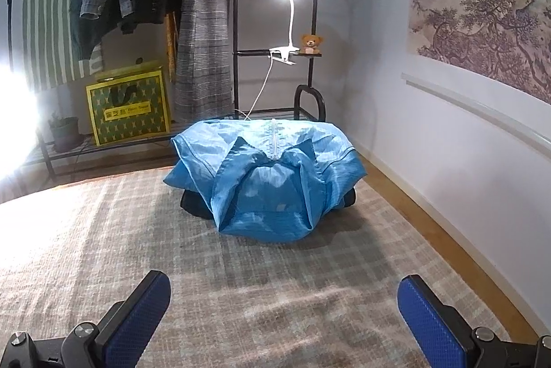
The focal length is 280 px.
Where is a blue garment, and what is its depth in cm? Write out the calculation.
Pixel: (268, 179)
Edge pixels: (165, 180), (357, 181)
Size in pixels = √((357 - 165)² + (181 - 180)²) = 192 px
Physical size ≈ 31.7 cm
Depth = focal length × physical size / size in pixels = 280 × 31.7 / 192 = 46.2 cm
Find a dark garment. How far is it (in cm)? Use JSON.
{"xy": [87, 33], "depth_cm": 64.2}
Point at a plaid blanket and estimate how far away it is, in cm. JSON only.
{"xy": [280, 353], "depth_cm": 28.2}
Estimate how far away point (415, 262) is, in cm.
42.0
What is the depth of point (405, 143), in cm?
118.2
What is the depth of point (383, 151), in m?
1.372
